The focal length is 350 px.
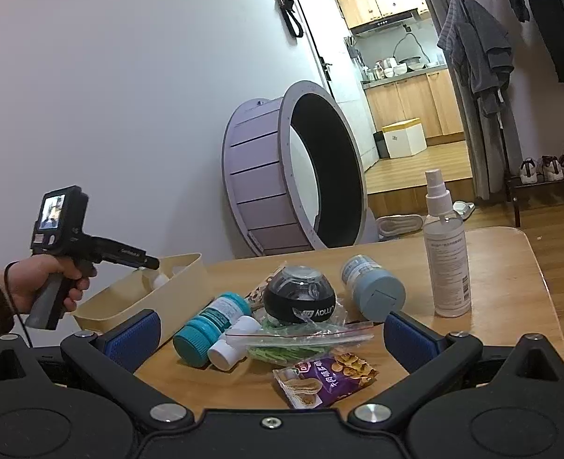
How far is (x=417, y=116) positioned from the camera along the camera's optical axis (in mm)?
3253

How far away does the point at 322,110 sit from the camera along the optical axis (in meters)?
1.614

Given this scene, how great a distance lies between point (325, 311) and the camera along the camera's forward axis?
12.64 inches

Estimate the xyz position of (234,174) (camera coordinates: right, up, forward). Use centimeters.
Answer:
(-18.1, 21.0, 130.8)

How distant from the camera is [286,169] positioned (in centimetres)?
118.4

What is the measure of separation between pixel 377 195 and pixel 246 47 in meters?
1.232

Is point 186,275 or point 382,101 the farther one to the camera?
point 382,101

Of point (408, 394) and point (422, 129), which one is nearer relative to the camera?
point (408, 394)

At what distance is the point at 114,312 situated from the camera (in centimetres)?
49.1

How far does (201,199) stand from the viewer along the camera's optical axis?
137.0 centimetres

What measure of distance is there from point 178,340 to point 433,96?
3.478 meters

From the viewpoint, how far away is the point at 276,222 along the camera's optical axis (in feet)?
4.171

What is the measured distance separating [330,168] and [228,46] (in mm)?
848

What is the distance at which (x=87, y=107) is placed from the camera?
96.5 cm

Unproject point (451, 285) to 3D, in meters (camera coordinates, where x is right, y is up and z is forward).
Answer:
(0.153, -0.050, 0.286)

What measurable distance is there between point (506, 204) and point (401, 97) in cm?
196.5

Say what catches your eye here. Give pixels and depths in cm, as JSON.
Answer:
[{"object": "purple snack packet", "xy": [325, 380], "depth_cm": 25.8}, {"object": "black ball", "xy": [299, 296], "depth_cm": 31.6}, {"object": "grey-capped jar", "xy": [374, 289], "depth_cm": 32.0}, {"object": "spray bottle", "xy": [444, 247], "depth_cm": 27.9}, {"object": "teal-capped bottle", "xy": [211, 326], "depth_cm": 35.3}]

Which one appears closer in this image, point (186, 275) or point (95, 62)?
point (186, 275)
